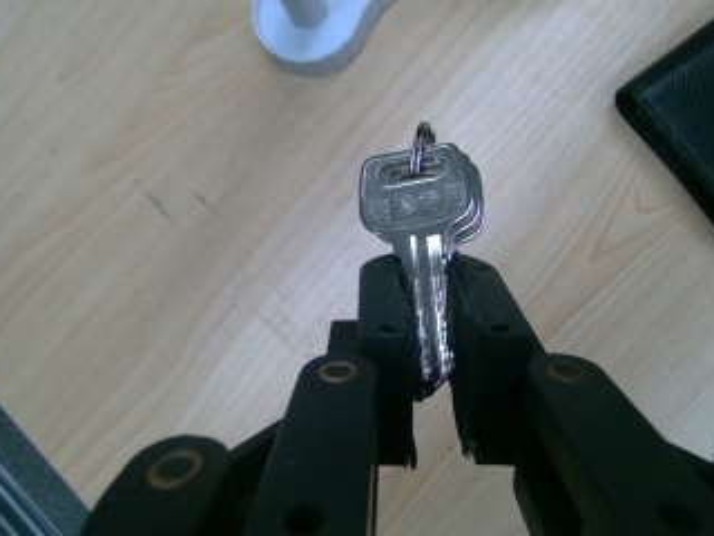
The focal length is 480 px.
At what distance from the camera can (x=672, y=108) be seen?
0.205 metres

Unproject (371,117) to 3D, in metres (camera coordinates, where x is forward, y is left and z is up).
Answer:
(0.246, -0.008, 0.077)

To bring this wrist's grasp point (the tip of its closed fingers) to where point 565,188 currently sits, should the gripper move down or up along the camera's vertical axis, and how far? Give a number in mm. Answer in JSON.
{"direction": "up", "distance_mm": 44}

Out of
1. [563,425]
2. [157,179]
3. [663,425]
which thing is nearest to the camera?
[563,425]

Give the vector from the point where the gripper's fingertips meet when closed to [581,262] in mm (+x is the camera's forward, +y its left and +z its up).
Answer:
(111, -91, 9)

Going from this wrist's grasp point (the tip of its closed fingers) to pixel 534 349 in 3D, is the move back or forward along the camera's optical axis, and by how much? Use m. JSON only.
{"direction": "back", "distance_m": 0.037}

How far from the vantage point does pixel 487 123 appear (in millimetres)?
235

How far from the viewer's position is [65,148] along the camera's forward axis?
280mm

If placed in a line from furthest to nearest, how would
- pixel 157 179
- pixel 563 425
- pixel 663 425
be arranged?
pixel 157 179, pixel 663 425, pixel 563 425

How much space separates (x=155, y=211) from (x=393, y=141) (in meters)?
0.135

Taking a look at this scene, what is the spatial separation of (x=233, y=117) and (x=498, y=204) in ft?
0.483

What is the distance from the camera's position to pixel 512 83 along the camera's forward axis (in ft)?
0.766

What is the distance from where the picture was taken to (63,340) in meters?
0.274

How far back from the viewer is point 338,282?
24.6 centimetres

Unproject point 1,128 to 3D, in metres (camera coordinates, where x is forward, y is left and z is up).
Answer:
(0.290, 0.210, 0.082)

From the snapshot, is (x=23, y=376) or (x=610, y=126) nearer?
(x=610, y=126)

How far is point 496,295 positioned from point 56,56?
12.18 inches

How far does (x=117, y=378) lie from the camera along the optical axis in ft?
0.875

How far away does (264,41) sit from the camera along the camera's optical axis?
0.809 ft

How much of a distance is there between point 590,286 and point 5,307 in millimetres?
317

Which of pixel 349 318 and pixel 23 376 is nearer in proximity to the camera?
pixel 349 318

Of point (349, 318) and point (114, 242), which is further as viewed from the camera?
point (114, 242)

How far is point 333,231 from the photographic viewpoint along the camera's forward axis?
9.73 inches

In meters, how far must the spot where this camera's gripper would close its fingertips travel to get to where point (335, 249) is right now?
0.138

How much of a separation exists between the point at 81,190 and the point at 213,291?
0.099m

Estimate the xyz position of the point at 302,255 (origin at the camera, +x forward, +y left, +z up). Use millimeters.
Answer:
(250, 28, 6)

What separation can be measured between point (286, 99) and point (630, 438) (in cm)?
23.8
